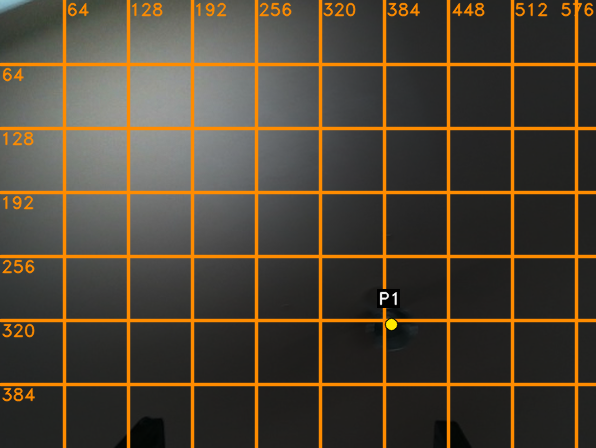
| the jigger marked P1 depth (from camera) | 501mm. |
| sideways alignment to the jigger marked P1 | Right 77mm. |
